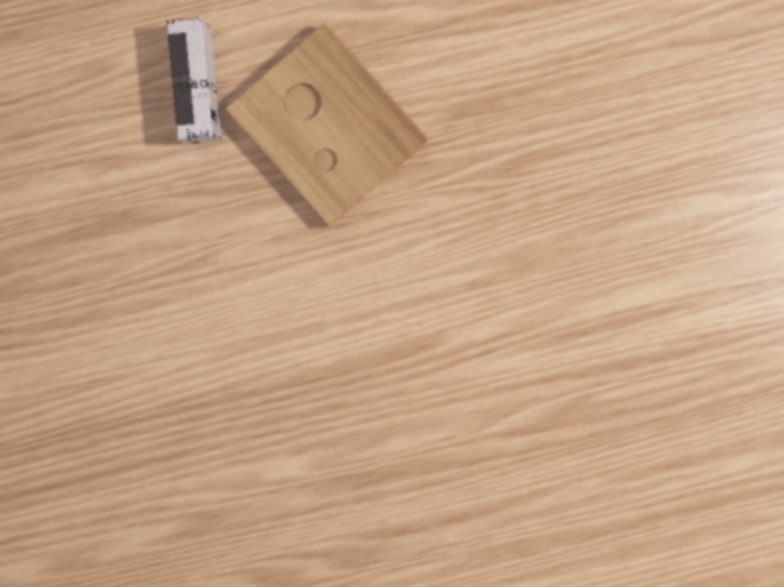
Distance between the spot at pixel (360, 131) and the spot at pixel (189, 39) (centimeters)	9
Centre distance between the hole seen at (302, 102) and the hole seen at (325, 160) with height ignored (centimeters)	3
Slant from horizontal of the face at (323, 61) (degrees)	0
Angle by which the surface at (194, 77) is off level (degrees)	0
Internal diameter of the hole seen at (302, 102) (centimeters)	2
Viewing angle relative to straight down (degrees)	2
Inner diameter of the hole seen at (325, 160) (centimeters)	1
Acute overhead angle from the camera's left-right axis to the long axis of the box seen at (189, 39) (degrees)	84
